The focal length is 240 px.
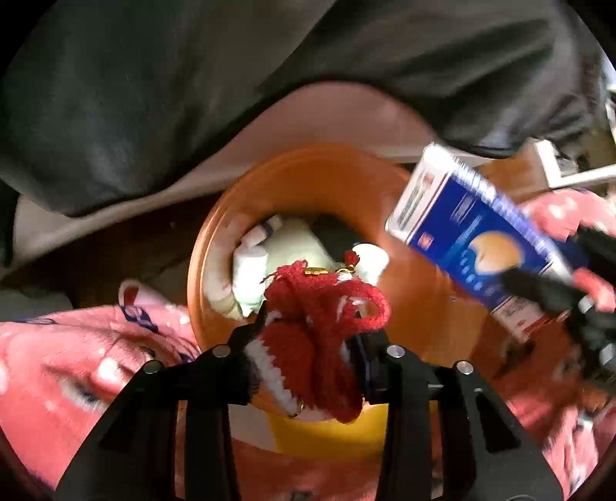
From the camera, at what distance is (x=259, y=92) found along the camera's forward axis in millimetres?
100

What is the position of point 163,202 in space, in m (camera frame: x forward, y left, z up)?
(0.270, 0.195, 0.065)

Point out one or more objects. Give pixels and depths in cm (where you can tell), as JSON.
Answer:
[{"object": "orange bin", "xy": [216, 246]}, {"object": "red knitted pouch", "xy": [319, 308], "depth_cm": 10.1}]

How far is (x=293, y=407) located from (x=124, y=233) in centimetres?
46.2

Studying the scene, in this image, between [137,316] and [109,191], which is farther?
[137,316]

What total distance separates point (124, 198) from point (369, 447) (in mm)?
313

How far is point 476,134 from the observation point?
132 millimetres

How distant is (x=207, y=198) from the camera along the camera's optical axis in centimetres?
40.4

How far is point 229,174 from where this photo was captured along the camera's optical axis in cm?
27.3

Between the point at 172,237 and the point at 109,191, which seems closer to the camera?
the point at 109,191

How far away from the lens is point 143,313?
8.60 inches

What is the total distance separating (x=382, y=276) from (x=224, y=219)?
0.23m

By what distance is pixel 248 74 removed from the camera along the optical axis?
80 mm

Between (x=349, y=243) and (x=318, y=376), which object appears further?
(x=349, y=243)

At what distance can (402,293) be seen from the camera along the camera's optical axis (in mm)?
278

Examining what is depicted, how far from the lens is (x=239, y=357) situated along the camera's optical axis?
7.8cm

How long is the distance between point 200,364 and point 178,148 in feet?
0.29

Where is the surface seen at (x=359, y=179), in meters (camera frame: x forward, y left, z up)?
(0.229, -0.050, 0.072)
